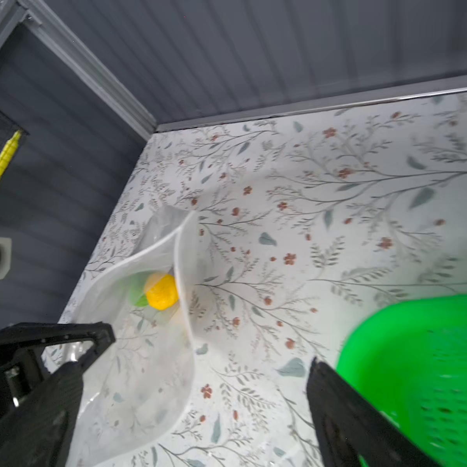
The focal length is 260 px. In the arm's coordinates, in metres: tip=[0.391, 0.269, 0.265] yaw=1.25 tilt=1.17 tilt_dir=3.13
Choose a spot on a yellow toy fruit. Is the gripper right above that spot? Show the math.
Yellow toy fruit: at (160, 296)
Where the gripper would land: (337, 403)
Error right in the image ≈ -0.212 m
Error up in the image ≈ 0.140 m
Image right, in the arm's axes = (cos(yaw), sin(yaw)) = (cos(1.25), sin(1.25)) = (0.315, 0.949)
Image up, in the arm's axes = (-sin(yaw), cos(yaw)) = (-0.949, 0.315)
Move = error right × image right + error up × image up = -0.212 × (0.315, 0.949) + 0.140 × (-0.949, 0.315) = (-0.200, -0.157) m
New position = tip + move = (0.391, 0.269) + (-0.200, -0.157) = (0.191, 0.112) m
Distance to move = √((-0.200)² + (-0.157)²) = 0.254 m
Lined up (within 0.02 m)? 0.254 ≥ 0.02, so no
